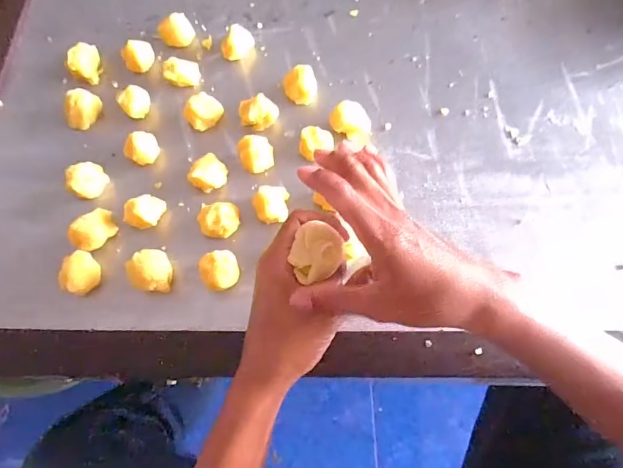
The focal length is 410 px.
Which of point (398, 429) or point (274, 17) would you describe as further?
point (398, 429)

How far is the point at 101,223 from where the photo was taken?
0.359m

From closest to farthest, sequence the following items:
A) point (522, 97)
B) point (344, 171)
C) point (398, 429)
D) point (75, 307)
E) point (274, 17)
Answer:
point (344, 171) → point (75, 307) → point (522, 97) → point (274, 17) → point (398, 429)

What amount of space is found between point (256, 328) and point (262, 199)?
121 millimetres

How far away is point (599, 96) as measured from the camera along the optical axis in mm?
401

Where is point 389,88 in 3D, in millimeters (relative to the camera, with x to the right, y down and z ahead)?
(81, -150, 420)

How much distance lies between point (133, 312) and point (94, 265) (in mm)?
52

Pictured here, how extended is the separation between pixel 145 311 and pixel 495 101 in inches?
15.20

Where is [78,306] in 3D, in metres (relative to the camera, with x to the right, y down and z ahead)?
(-0.205, 0.063, 0.357)

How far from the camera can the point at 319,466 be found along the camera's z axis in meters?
0.954

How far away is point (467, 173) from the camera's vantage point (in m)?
0.386

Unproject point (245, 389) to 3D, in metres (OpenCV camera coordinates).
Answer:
(-0.044, 0.103, 0.269)

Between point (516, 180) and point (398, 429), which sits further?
point (398, 429)

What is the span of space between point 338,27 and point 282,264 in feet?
1.009

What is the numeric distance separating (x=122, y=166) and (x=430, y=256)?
31.6 centimetres

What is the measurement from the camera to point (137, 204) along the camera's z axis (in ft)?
1.173

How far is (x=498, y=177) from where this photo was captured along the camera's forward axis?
0.382 m

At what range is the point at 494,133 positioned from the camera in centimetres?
39.7

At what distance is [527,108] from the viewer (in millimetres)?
401

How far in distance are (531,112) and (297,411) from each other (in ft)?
2.784

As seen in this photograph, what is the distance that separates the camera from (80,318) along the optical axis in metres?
0.352

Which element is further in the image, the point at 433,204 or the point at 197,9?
the point at 197,9

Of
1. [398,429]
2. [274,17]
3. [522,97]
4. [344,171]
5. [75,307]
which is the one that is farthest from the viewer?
[398,429]
